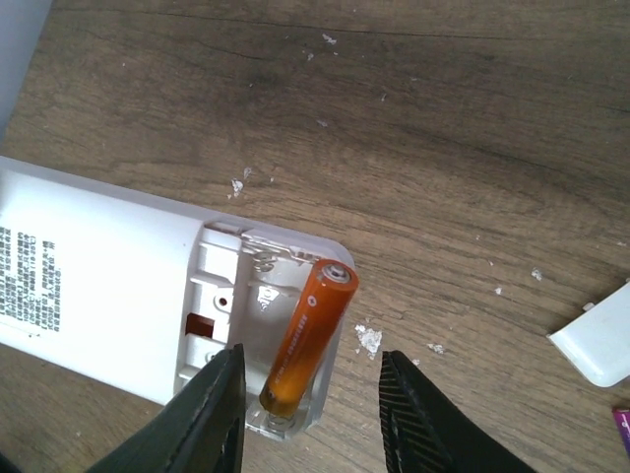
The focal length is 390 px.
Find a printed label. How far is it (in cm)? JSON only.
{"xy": [30, 273], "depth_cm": 10.7}
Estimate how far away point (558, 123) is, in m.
0.236
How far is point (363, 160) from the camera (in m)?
0.281
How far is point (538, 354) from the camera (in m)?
0.223
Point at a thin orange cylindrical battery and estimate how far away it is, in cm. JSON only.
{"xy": [331, 286], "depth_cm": 8.7}
